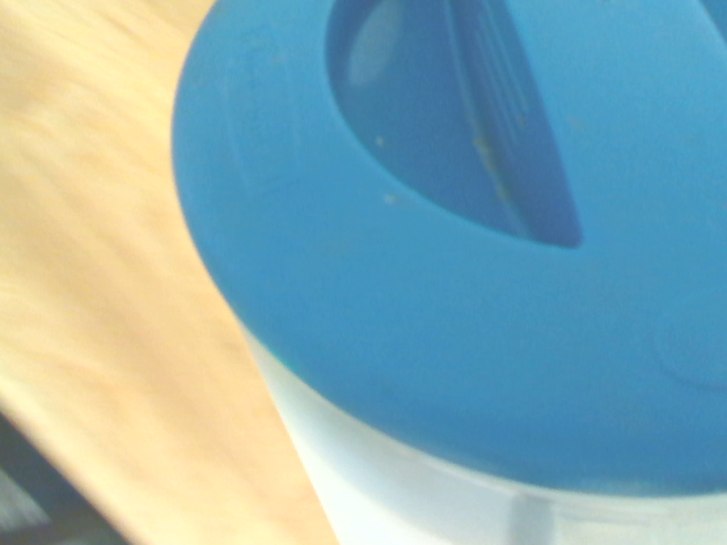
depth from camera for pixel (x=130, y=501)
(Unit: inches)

~16.2 inches

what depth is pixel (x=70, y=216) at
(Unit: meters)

~0.438 meters

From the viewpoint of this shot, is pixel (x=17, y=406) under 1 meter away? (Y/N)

Y

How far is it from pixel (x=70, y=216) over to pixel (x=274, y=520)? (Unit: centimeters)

~19.6 centimeters

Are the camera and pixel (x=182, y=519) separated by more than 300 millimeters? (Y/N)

Y

